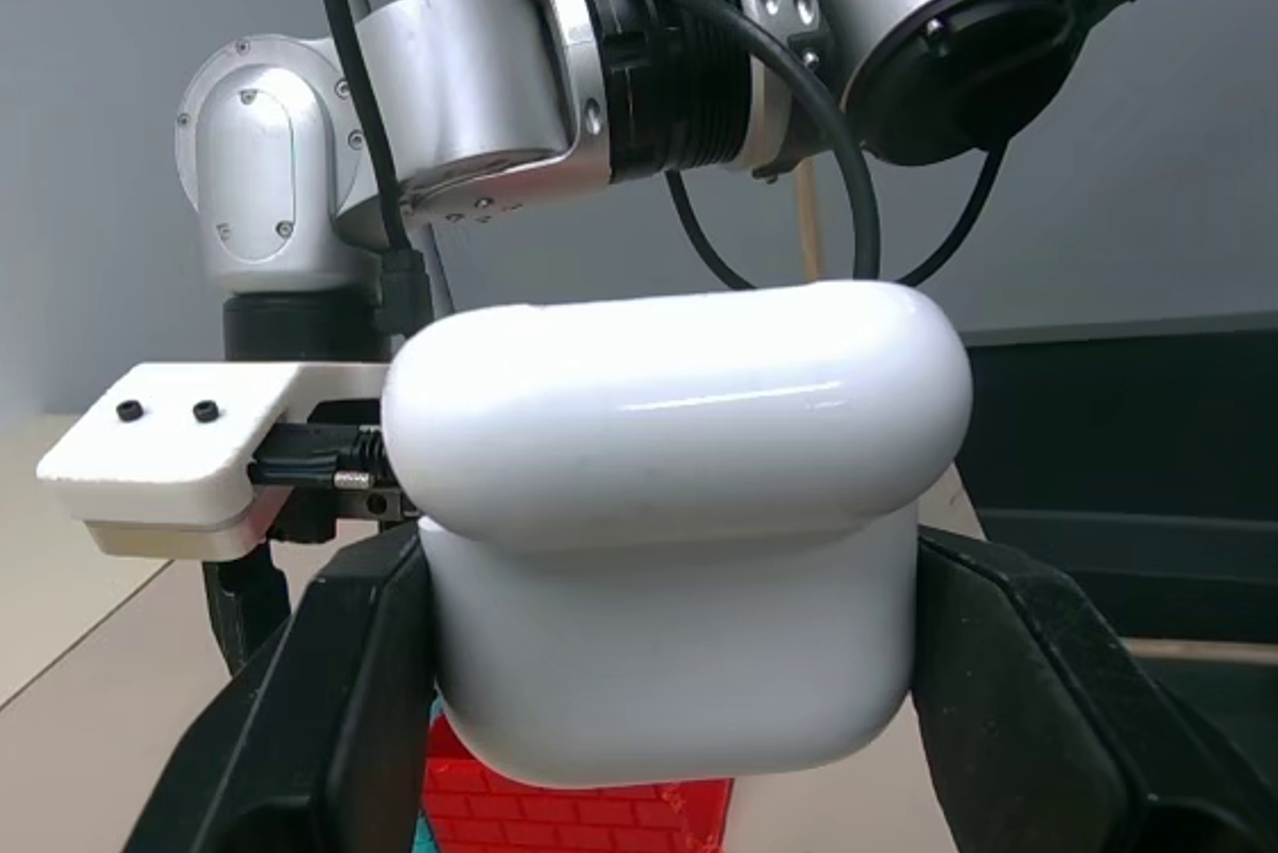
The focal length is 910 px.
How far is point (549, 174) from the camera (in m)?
0.24
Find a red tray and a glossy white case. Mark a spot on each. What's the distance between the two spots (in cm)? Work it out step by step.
Red tray: pixel (642, 833), depth ≈ 21.3 cm
Glossy white case: pixel (667, 487), depth ≈ 7.4 cm
Difference in the image plane ≈ 7.9 cm
Depth difference = 21.3 - 7.4 = 13.9 cm
Total distance = sqrt(difference in the image plane^2 + depth difference^2) = sqrt(7.9^2 + 13.9^2) = 16.0 cm
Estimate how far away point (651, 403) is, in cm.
7.2
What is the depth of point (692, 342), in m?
0.07
